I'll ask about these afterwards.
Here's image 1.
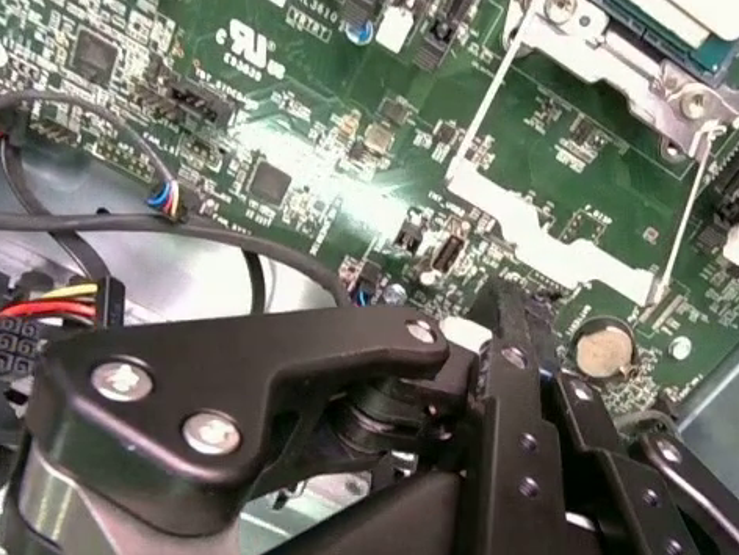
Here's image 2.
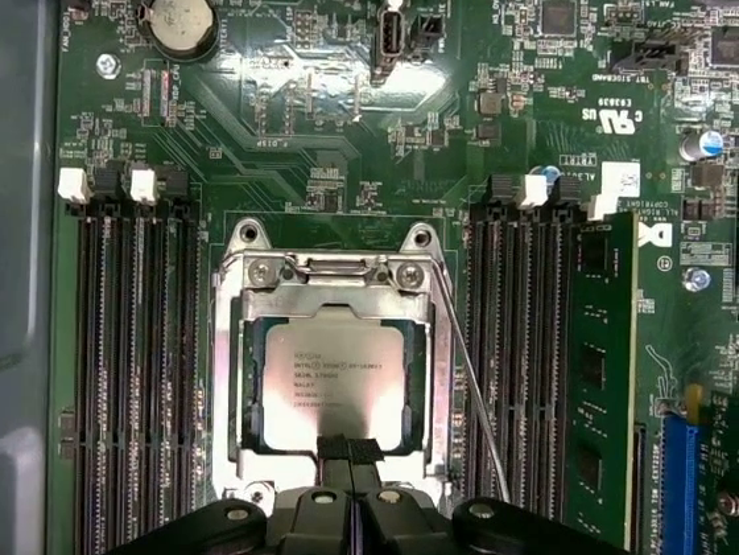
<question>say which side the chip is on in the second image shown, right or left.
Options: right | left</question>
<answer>right</answer>
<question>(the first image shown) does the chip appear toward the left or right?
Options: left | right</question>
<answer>left</answer>
